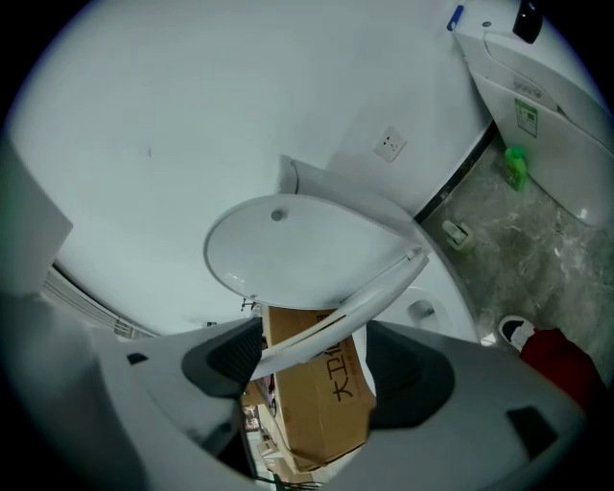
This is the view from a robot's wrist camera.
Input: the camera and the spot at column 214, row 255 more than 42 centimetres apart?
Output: no
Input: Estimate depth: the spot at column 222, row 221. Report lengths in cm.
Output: The depth of the spot at column 222, row 221 is 17.6 centimetres.
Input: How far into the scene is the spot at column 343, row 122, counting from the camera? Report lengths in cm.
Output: The spot at column 343, row 122 is at a depth of 27.6 centimetres.
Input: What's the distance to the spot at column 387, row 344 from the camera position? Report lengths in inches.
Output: The spot at column 387, row 344 sits 2.4 inches from the camera.
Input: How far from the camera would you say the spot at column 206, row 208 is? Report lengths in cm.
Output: The camera sees the spot at column 206, row 208 at a depth of 37.6 centimetres.
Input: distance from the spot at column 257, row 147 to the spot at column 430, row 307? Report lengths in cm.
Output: The spot at column 430, row 307 lies at a distance from the spot at column 257, row 147 of about 74.1 centimetres.
